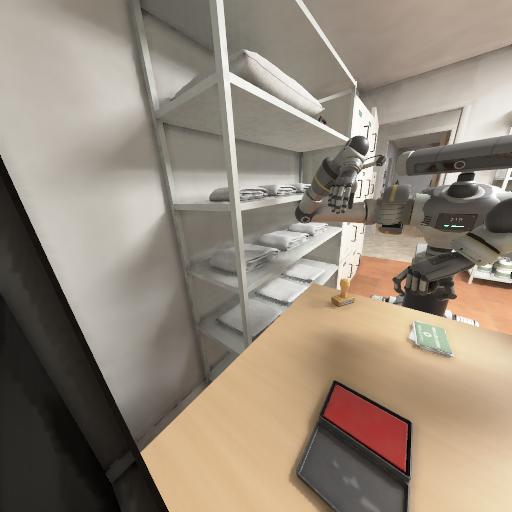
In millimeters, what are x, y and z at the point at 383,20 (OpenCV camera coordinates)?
(1023, -1890, 1517)

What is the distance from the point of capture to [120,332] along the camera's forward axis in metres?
0.81

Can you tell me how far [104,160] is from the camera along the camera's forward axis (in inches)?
26.52

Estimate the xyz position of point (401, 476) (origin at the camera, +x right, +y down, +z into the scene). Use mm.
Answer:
(173, 262, 224)

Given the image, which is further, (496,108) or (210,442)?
(496,108)

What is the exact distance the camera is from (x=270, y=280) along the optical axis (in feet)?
5.14

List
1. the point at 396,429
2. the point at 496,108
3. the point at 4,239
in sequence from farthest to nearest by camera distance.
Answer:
the point at 496,108
the point at 4,239
the point at 396,429

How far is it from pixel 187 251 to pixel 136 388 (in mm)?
694

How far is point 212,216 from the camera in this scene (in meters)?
1.08

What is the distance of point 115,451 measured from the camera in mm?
874

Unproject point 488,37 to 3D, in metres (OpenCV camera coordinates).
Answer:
(2.190, -2.058, 1.780)

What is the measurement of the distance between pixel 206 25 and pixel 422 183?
9.88 m

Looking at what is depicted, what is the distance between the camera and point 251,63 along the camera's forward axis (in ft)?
1.89

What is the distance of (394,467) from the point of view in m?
0.23

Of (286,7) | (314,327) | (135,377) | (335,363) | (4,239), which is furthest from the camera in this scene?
(135,377)

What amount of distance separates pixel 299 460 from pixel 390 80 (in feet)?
12.28

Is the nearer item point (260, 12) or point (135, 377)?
point (260, 12)

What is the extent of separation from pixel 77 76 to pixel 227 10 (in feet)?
1.91

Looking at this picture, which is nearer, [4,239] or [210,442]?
[210,442]

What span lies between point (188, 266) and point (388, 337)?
853 millimetres

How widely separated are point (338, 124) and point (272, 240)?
44.11 inches

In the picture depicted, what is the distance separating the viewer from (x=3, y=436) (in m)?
0.25

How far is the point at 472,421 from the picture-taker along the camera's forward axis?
27.9 cm
